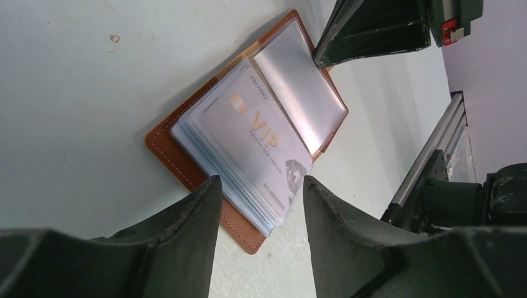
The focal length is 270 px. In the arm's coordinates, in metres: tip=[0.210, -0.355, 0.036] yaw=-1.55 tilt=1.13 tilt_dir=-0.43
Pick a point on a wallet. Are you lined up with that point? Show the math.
Wallet: at (317, 128)
Going straight down, the gripper lands at: (248, 181)
Gap right in the picture: about 0.079 m
Gap up in the picture: about 0.039 m
Picture right, in the arm's axes = (cos(yaw), sin(yaw)) = (cos(-1.55), sin(-1.55)) = (0.021, -1.000)
Picture up, in the arm's axes = (-sin(yaw), cos(yaw)) = (1.000, 0.021)
Move = gap right * picture right + gap up * picture up = 0.079 * (0.021, -1.000) + 0.039 * (1.000, 0.021) = (0.041, -0.078) m
Target = tip + move = (0.210, -0.355) + (0.041, -0.078) = (0.251, -0.433) m
Length of the move = sqrt(0.041^2 + (-0.078)^2) = 0.088 m
Lined up (within 0.02 m)? 0.088 >= 0.02, so no
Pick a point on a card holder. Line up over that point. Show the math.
Card holder: at (165, 148)
Going straight down, the gripper lands at: (248, 181)
Gap right in the picture: about -0.044 m
Gap up in the picture: about 0.018 m
Picture right, in the arm's axes = (cos(yaw), sin(yaw)) = (cos(-1.55), sin(-1.55)) = (0.021, -1.000)
Picture up, in the arm's axes = (-sin(yaw), cos(yaw)) = (1.000, 0.021)
Move = gap right * picture right + gap up * picture up = -0.044 * (0.021, -1.000) + 0.018 * (1.000, 0.021) = (0.017, 0.044) m
Target = tip + move = (0.210, -0.355) + (0.017, 0.044) = (0.227, -0.311) m
Length of the move = sqrt(0.017^2 + 0.044^2) = 0.047 m
Lined up before moving (within 0.02 m)? 0.047 >= 0.02, so no
